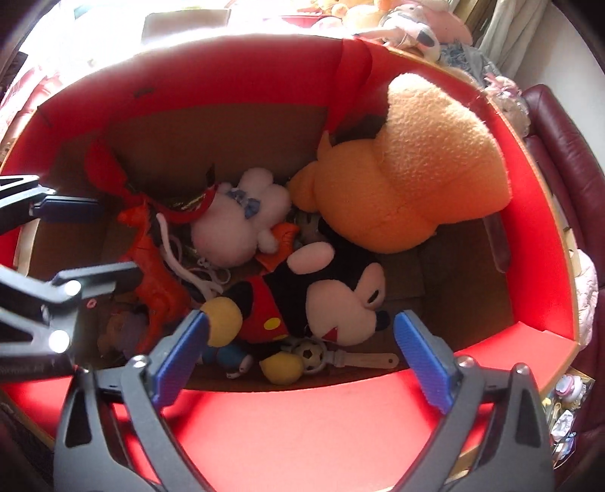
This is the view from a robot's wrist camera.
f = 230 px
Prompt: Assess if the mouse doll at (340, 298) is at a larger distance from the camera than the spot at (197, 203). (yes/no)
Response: No

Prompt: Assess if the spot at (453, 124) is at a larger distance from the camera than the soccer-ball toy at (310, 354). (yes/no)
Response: No

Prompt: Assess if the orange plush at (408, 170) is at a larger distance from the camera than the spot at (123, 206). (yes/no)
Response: No

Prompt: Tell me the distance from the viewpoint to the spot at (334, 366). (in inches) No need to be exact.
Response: ~10in

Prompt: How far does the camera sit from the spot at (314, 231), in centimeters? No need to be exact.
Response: ~27cm

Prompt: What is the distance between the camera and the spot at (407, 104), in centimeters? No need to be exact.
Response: ~11cm

